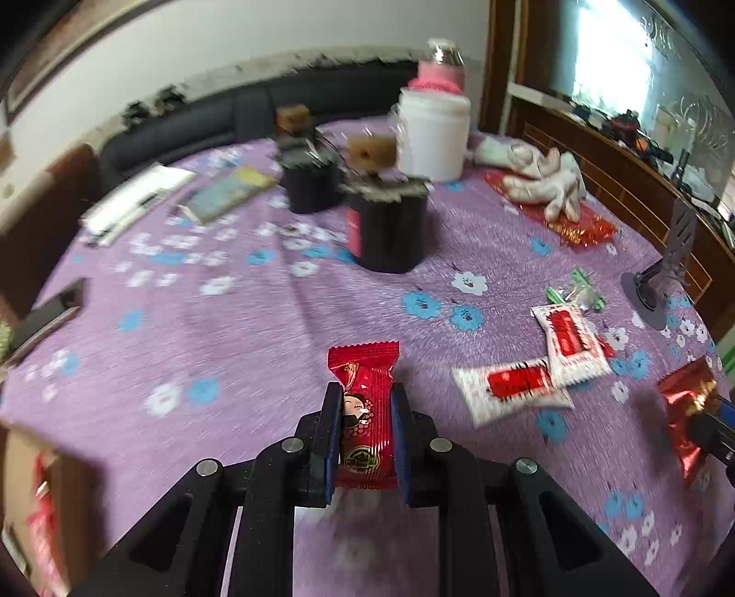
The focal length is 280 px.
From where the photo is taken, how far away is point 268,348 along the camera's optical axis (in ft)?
0.54

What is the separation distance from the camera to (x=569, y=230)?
0.723 ft

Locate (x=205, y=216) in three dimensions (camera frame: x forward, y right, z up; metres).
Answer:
(0.262, -0.173, 0.110)

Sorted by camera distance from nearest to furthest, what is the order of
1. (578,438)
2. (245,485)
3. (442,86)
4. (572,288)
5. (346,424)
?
(245,485), (346,424), (578,438), (572,288), (442,86)

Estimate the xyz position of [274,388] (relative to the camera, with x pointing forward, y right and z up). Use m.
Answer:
(0.150, -0.050, -0.041)

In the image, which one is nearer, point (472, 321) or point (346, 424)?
point (346, 424)

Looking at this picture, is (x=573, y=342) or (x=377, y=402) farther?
(x=573, y=342)

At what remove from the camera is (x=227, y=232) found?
0.808ft

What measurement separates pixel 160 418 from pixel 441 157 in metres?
0.35

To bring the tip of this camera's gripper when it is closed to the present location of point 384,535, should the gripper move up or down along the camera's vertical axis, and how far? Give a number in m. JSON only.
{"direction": "down", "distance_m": 0.068}

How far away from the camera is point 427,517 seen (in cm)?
10.8

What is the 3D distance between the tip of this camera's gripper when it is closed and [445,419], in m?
0.05

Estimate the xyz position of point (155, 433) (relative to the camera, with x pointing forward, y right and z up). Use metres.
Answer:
(0.127, -0.128, -0.072)

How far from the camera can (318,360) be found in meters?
0.16

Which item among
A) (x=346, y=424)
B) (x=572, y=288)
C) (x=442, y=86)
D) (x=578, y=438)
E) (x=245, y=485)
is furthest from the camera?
(x=442, y=86)

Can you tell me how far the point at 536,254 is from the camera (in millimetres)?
203

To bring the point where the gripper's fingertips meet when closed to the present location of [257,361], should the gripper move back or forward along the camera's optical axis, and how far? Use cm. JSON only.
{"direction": "forward", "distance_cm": 2.9}

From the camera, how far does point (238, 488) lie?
0.211 ft

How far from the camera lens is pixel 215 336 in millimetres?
170

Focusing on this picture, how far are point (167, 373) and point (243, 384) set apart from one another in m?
0.06

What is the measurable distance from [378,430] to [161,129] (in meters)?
1.45

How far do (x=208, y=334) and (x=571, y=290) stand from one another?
0.27 metres

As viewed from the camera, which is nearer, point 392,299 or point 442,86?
point 392,299

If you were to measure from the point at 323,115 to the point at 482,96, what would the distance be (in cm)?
85.9

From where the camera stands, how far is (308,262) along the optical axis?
209mm

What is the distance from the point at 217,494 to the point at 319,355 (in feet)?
0.36

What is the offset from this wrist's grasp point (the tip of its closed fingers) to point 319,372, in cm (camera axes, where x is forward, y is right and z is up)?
(2.6, -2.4, 0.3)
